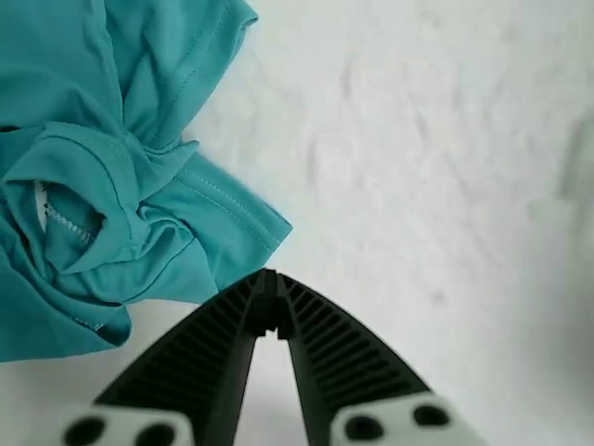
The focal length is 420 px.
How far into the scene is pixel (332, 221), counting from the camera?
21.3 cm, roughly.
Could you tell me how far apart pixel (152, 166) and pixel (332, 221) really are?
About 9.0 cm.
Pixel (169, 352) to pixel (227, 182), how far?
Roughly 12.2 cm.
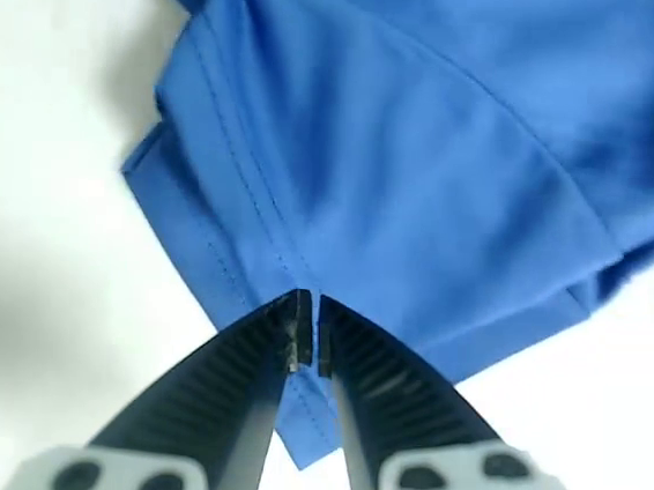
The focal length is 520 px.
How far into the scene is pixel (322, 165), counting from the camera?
14.8 cm, roughly.
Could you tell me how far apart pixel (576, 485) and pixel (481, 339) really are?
About 7.1 cm.
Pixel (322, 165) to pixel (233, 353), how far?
Roughly 6.3 cm.
